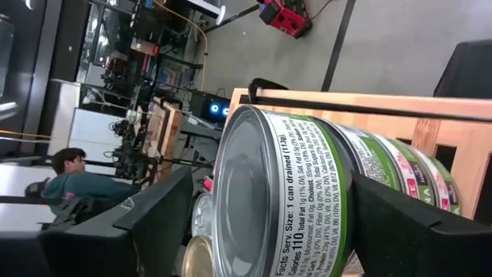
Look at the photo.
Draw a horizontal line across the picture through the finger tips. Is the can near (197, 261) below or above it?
below
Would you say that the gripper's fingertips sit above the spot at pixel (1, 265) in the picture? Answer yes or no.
yes
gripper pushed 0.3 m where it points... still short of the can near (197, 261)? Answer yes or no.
no
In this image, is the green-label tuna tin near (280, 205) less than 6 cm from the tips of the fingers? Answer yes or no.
yes
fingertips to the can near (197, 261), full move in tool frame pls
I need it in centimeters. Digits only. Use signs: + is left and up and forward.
[6.2, -16.0, 10.7]
